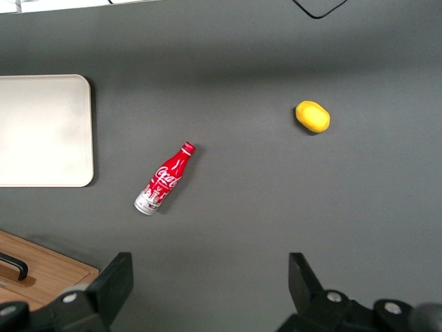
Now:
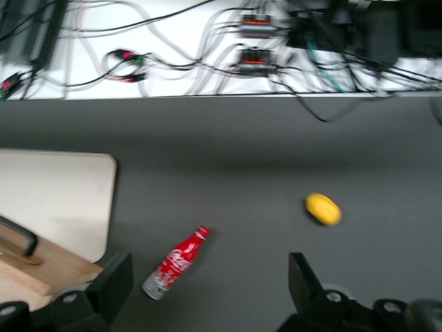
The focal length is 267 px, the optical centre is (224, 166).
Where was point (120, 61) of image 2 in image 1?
out of view
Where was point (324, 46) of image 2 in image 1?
out of view
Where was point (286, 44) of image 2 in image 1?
out of view
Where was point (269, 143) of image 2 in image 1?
[254, 48]
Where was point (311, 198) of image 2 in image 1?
[302, 106]
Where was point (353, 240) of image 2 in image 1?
[343, 147]
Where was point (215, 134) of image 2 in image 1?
[194, 42]
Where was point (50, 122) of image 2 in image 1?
[7, 41]
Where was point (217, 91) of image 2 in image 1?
out of view
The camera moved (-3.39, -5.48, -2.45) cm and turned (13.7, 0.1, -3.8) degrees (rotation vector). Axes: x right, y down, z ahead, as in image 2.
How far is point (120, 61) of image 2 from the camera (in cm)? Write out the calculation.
Match in image 1: out of view, so can't triangulate
Estimated depth ~ 73.7 cm
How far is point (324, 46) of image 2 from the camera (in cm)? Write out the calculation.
Match in image 1: out of view, so can't triangulate
Estimated depth ~ 71.1 cm
